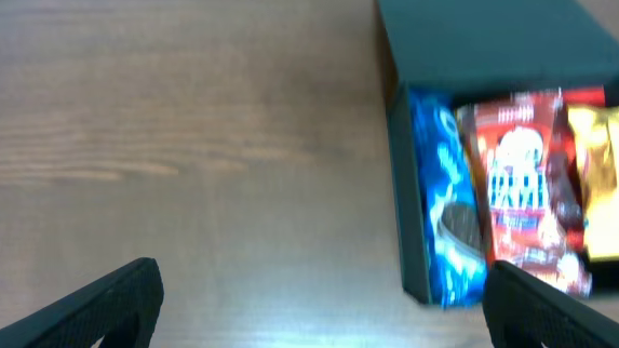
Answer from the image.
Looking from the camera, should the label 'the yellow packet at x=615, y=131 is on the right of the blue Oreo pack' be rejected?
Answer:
No
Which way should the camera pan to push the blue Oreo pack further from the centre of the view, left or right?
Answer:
Left
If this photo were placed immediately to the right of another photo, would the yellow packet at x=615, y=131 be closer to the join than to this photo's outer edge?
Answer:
No
